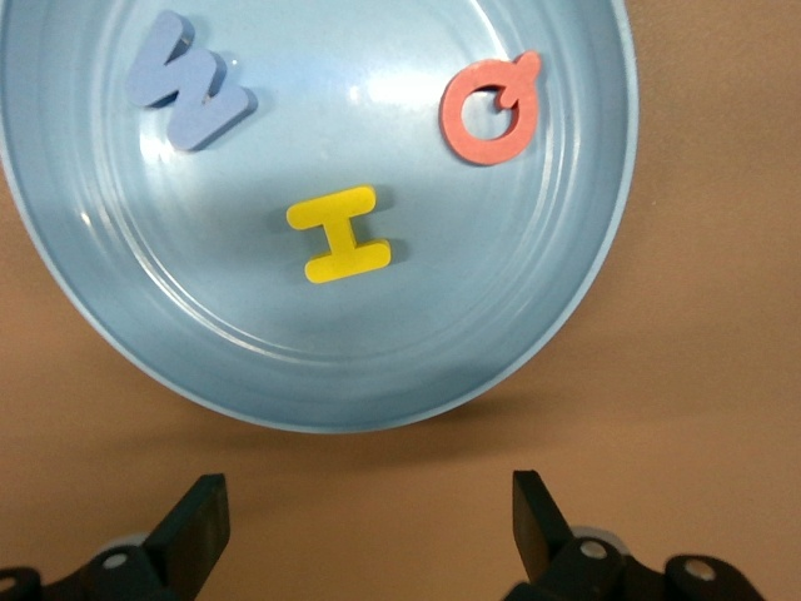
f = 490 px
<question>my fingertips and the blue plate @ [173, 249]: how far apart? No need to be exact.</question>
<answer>Roughly 0.11 metres</answer>
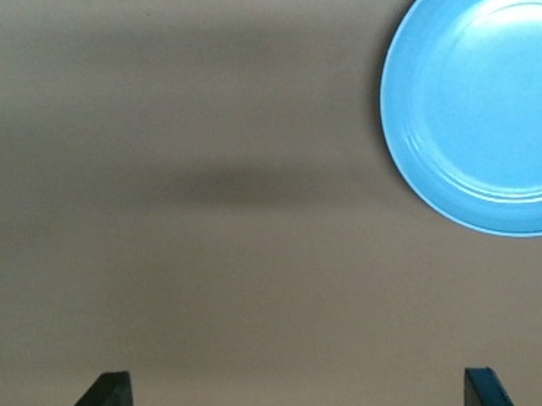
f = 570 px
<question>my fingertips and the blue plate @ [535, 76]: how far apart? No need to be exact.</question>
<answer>Roughly 0.29 metres</answer>
